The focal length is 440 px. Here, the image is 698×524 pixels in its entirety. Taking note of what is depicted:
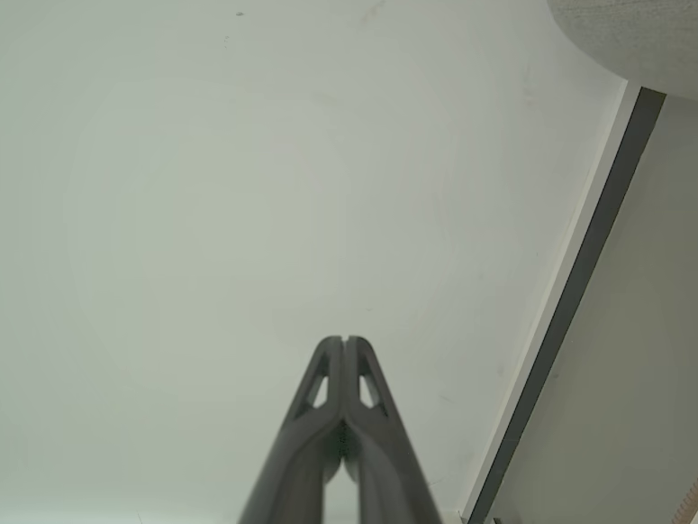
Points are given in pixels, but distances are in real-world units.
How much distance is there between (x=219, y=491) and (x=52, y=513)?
400mm

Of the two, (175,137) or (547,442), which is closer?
(175,137)

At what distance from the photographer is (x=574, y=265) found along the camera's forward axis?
740 millimetres

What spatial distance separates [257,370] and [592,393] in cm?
59.2

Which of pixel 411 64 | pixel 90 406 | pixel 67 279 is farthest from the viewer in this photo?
pixel 90 406

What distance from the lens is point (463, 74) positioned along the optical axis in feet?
2.028

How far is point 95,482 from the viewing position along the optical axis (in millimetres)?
908

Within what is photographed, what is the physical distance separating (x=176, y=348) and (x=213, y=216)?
26.5 cm

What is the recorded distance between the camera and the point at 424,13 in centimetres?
58.5

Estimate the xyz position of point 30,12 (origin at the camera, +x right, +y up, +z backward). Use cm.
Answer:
(-38.8, 30.4, -55.8)

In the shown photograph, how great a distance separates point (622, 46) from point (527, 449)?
0.816 metres

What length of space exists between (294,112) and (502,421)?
2.337 feet

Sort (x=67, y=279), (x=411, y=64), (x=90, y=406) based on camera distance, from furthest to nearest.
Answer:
(x=90, y=406), (x=67, y=279), (x=411, y=64)

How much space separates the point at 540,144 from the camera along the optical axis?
66.2cm

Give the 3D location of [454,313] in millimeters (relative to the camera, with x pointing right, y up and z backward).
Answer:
(186, -91, -777)

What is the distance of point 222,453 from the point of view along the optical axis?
0.893 metres

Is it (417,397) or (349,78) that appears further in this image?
(417,397)

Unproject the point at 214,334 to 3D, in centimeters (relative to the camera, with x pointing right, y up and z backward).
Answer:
(-23.7, -12.6, -76.8)

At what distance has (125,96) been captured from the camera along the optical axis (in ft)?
1.987

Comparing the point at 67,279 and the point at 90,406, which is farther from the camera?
the point at 90,406

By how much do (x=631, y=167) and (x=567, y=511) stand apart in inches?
23.47

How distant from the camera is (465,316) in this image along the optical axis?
30.78 inches

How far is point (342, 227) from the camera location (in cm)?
69.9
